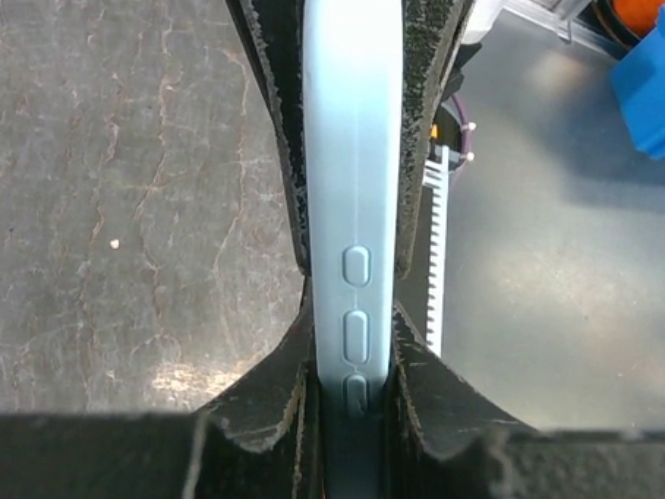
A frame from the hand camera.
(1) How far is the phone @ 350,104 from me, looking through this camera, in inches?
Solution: 2.6 in
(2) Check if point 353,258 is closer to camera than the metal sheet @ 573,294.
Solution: Yes
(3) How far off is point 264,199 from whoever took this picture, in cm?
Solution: 50.1 cm
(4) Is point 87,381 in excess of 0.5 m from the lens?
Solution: No
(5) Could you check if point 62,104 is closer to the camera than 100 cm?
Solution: Yes
